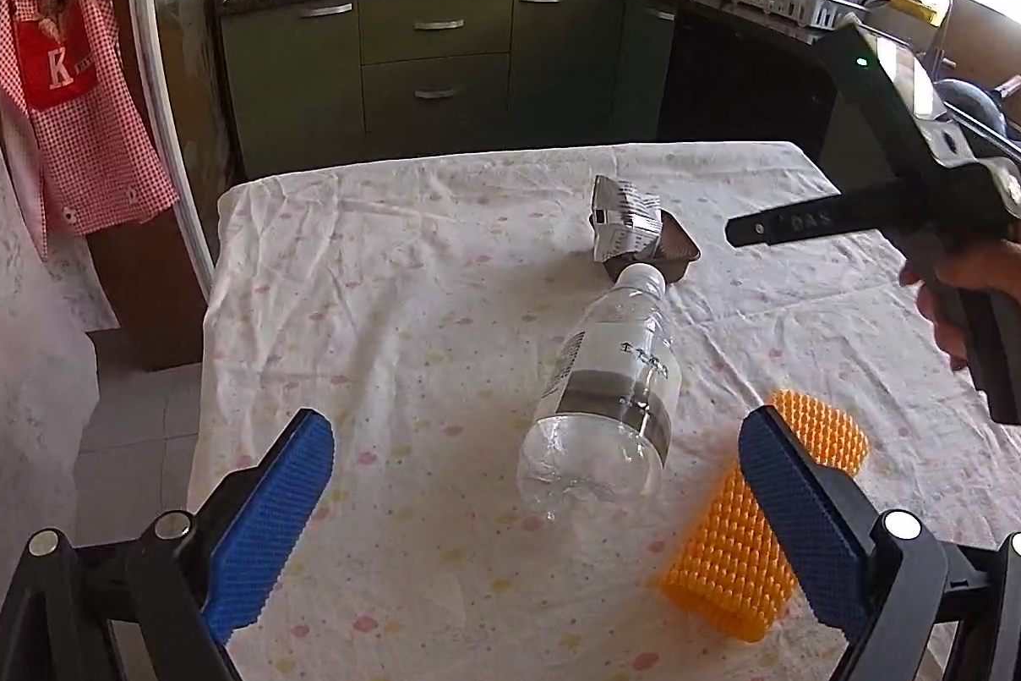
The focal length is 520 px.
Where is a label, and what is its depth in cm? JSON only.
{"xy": [620, 373], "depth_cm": 22.9}
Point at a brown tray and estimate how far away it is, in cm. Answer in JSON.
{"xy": [677, 250], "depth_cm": 37.4}
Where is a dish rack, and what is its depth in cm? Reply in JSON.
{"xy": [804, 6], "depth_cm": 115.8}
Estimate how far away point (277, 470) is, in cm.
8.6
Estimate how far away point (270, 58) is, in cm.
124.3
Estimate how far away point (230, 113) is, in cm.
134.7
